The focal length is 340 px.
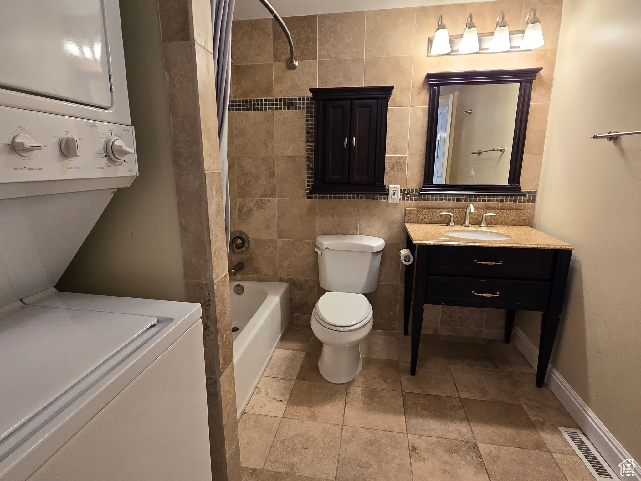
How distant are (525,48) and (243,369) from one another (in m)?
2.31

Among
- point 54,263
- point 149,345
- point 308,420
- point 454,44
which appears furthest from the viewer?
point 454,44

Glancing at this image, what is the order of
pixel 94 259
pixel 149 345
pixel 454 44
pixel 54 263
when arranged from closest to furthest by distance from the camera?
pixel 149 345 → pixel 54 263 → pixel 94 259 → pixel 454 44

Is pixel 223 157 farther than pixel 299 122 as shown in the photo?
No

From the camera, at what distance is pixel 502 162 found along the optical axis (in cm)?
212

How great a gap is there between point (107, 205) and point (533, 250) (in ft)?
5.95

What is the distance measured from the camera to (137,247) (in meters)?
0.99

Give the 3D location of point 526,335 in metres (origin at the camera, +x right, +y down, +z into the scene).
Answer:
(1.32, 0.61, 2.18)

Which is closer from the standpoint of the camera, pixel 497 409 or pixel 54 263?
pixel 54 263

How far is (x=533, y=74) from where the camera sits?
197 centimetres

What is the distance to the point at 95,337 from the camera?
679 millimetres

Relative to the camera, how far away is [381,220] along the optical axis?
2293 millimetres

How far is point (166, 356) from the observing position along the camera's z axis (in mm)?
700

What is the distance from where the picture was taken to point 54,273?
874 mm

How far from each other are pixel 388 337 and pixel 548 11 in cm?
219

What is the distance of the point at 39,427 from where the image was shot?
17.9 inches

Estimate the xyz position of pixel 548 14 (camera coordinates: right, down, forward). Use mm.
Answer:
(1289, -1280, 1931)

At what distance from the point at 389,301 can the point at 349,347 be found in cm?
63

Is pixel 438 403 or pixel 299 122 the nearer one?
pixel 438 403

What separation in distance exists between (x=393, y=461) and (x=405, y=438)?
0.47ft

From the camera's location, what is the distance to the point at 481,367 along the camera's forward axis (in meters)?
2.05

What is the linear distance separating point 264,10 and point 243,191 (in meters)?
1.11

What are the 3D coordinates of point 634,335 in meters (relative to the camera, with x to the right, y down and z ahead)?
(1.20, 0.36, 1.30)
